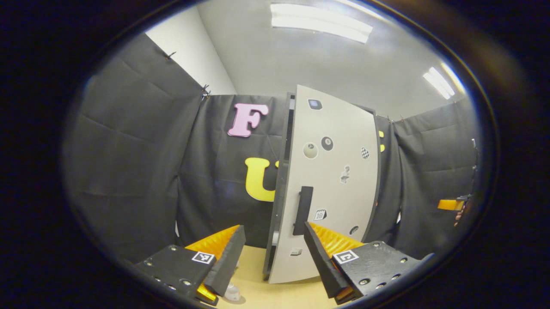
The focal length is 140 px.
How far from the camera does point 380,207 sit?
0.777 m

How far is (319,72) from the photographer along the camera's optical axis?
5.748ft

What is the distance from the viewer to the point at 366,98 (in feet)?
6.318

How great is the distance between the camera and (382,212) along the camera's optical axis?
753 mm

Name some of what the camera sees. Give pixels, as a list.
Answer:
- tall pale cabinet door (333, 185)
- small clear bottle (232, 293)

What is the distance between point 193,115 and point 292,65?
5.864 feet

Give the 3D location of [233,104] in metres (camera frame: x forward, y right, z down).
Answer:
(1.038, -0.337, -0.495)

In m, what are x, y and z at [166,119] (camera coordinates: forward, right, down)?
(0.715, -0.769, -0.299)

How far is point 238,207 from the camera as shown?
33.20 inches

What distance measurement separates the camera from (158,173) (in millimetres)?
655

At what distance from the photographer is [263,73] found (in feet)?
6.585

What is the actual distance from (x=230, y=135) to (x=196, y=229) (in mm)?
874

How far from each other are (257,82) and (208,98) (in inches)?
62.29

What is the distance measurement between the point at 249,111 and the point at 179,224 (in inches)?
46.95

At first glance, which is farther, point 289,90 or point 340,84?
point 289,90

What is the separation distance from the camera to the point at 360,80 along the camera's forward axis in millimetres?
1579

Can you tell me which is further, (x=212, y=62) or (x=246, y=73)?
(x=246, y=73)

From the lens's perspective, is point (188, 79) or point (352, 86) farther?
point (352, 86)
